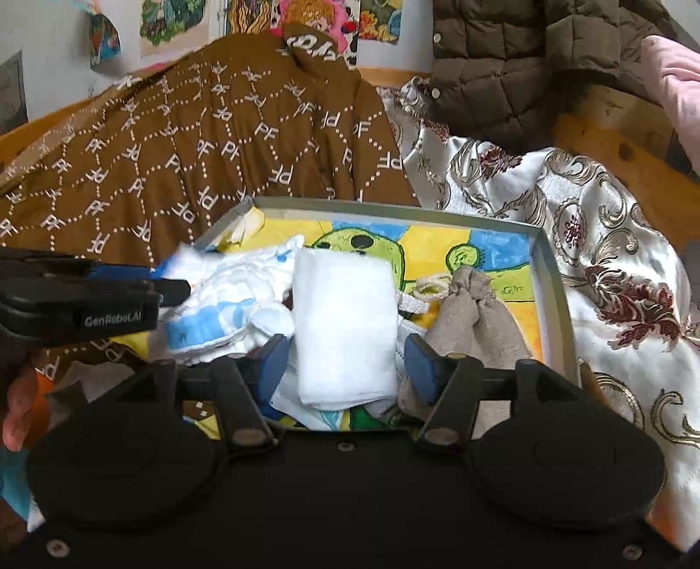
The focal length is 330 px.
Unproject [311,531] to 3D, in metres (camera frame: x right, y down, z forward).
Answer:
(-0.007, 0.036, 0.039)

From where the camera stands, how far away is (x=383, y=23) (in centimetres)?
69.6

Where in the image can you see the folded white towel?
[346, 333]

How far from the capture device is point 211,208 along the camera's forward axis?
0.36m

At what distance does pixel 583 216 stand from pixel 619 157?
127 millimetres

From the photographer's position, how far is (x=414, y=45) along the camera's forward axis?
0.74m

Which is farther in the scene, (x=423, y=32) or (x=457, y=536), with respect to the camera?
(x=423, y=32)

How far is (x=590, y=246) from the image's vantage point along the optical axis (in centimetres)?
29.3

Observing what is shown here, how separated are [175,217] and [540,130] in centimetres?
55.6

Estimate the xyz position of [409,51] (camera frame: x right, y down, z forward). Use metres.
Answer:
(0.150, -0.683, 0.754)

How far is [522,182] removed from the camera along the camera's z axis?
0.38 meters

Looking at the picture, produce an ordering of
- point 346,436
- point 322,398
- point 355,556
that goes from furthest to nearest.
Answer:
1. point 322,398
2. point 346,436
3. point 355,556

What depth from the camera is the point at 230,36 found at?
0.51 meters

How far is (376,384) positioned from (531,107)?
50.9 centimetres

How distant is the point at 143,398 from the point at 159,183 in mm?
365

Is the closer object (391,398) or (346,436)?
(346,436)

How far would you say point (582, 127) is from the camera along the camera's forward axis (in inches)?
14.34

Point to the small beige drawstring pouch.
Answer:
(473,315)

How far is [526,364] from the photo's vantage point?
89 millimetres

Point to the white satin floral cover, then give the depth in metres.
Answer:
[613,245], 0.272 metres
